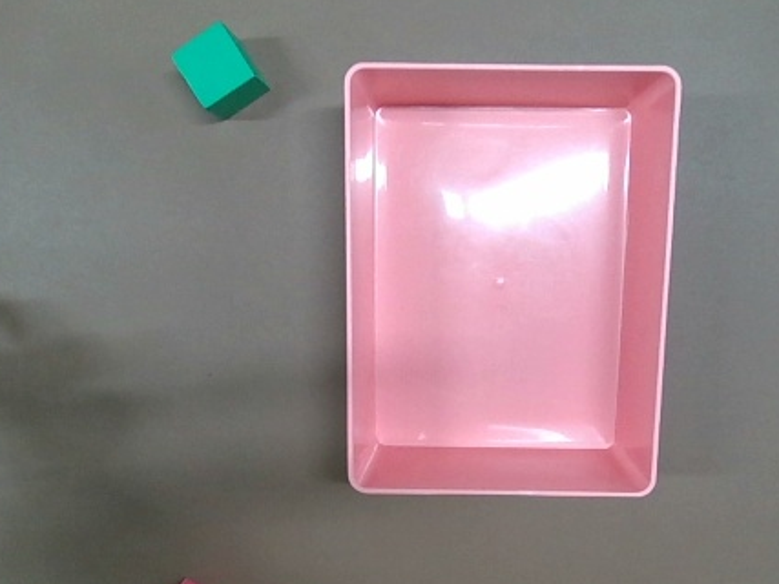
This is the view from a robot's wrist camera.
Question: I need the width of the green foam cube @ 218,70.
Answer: The estimated width of the green foam cube @ 218,70 is 2.0 in.

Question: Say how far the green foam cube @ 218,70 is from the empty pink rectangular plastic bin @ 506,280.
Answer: The vector from the green foam cube @ 218,70 to the empty pink rectangular plastic bin @ 506,280 has a length of 11.4 in.

